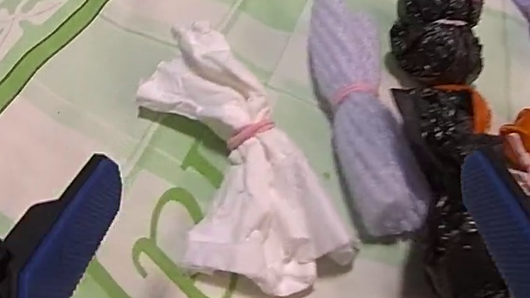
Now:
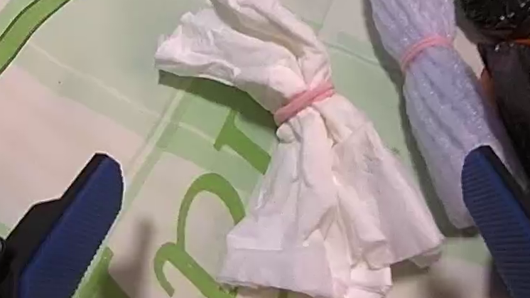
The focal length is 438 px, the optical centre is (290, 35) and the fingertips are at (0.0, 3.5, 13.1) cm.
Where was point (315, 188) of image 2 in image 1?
[255, 197]
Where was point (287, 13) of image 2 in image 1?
[238, 65]
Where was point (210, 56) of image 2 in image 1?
[179, 96]
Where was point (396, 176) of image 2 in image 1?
[318, 191]
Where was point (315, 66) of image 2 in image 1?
[258, 106]
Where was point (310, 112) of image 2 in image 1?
[253, 140]
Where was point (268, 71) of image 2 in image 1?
[223, 109]
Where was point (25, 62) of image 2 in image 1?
[29, 95]
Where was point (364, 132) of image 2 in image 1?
[294, 157]
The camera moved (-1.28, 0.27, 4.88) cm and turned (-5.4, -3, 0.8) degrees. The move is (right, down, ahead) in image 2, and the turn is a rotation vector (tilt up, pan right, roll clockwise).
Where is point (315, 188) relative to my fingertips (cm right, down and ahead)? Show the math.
Match in image 1: (255, 197)
Lens distortion: too large to triangulate
Estimated depth: about 13.9 cm
Right of the camera: about 0.8 cm
Down from the camera: about 5.1 cm
From the fingertips = (right, down, depth) - fingertips = (0.8, 5.1, 13.9) - (0.0, 3.5, 13.1) = (0.8, 1.6, 0.8) cm
Is that point where the fingertips would close? maybe
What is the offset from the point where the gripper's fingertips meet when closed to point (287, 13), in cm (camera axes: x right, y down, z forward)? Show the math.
Match in image 1: (238, 65)
Lens distortion: small
With the camera's turn undone = (238, 65) rotated by (5.4, 3, -0.8) degrees = (261, 24)
Disparity in x = 261 - 287 = -26 px
Pixels from centre = 261 - 290 = -29 px
Depth = (focal length * move right - pixels from centre * move ahead) / disparity = (438 * (-1.28) - (-29) * 4.88) / (-26) = (-560.64 - (-141.52)) / (-26) = -419.12 / (-26) = 16.1 cm
Right of the camera = (x - centre x) * depth / focal length = (287 - 290) * 16.1 / 438 = -0.1 cm
Down from the camera = (y - centre y) * depth / focal length = (13 - 35) * 16.1 / 438 = -0.8 cm
From the fingertips = (right, down, depth) - fingertips = (-0.1, -0.8, 16.1) - (0.0, 3.5, 13.1) = (-0.1, -4.3, 3.0) cm
Is that point where the fingertips would close? no
